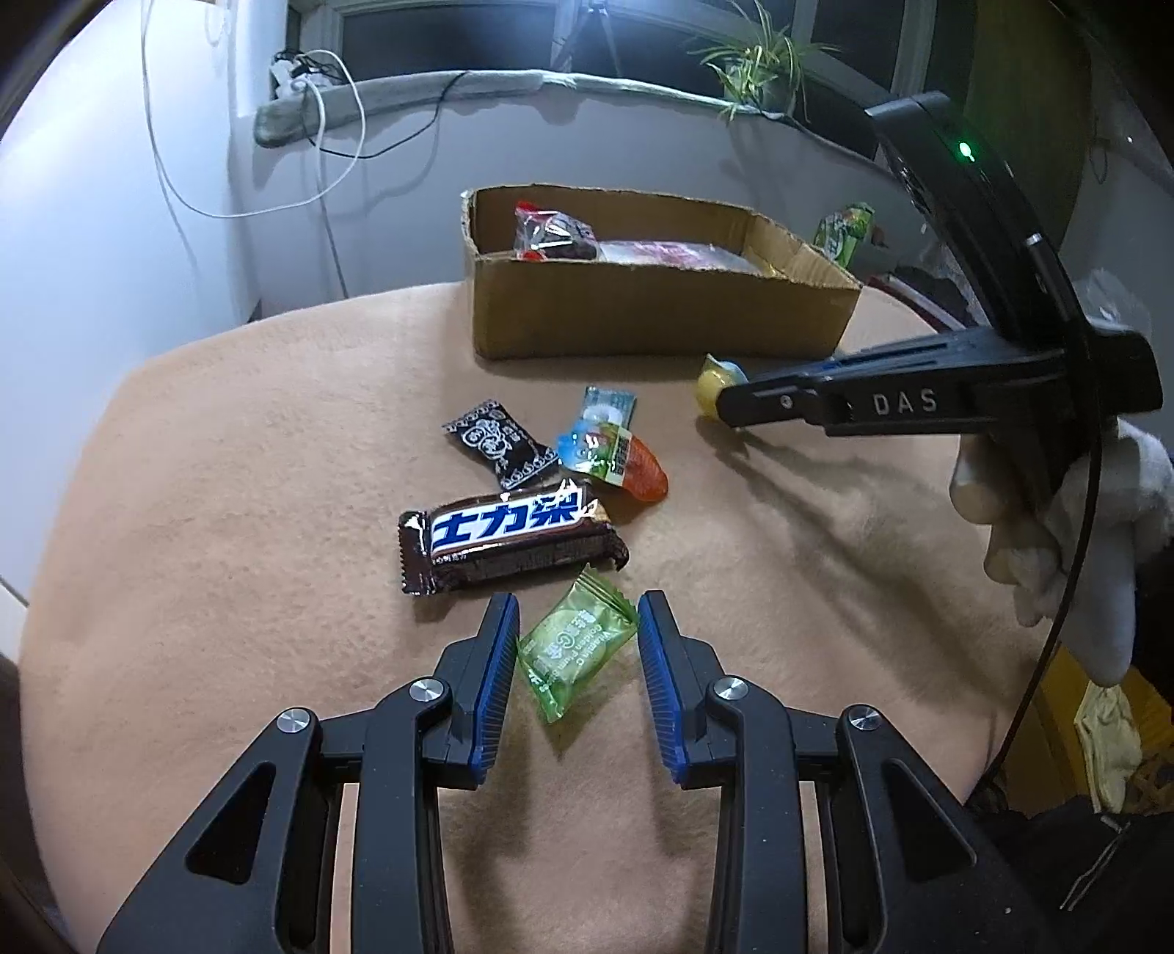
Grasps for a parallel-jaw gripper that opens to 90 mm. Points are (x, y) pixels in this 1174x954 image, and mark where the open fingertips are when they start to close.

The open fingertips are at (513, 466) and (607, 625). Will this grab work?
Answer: Yes

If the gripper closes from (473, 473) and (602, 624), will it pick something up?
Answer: Yes

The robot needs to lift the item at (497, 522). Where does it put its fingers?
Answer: [[514, 484], [623, 603]]

